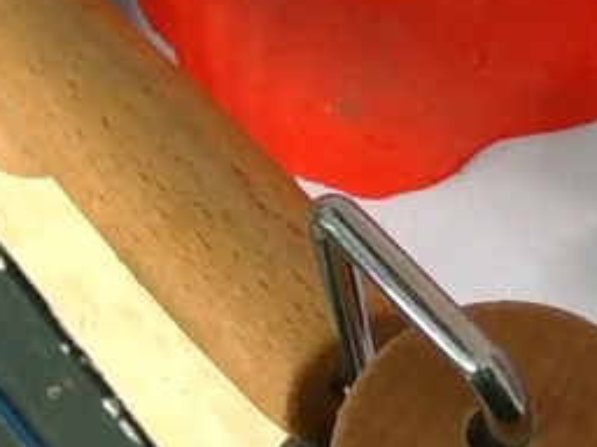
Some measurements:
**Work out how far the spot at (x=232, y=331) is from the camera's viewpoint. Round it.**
~12 cm

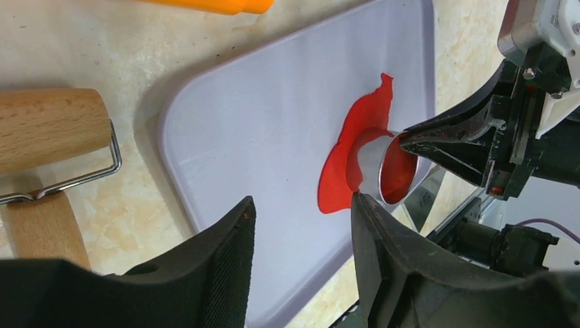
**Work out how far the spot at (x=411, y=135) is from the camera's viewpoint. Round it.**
~31 cm

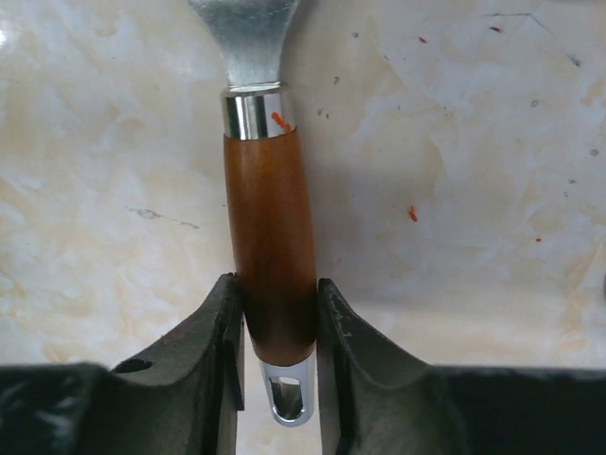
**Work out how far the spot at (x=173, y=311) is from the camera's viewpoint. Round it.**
~17 cm

